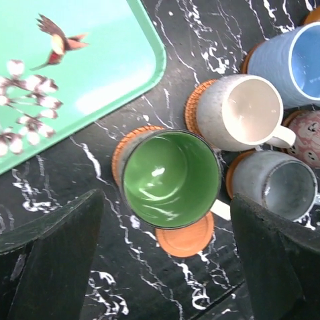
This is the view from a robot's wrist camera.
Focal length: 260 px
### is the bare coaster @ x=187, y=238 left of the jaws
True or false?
False

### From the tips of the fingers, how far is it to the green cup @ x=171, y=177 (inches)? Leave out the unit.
8.3

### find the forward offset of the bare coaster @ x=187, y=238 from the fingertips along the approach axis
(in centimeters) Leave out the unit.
8.5

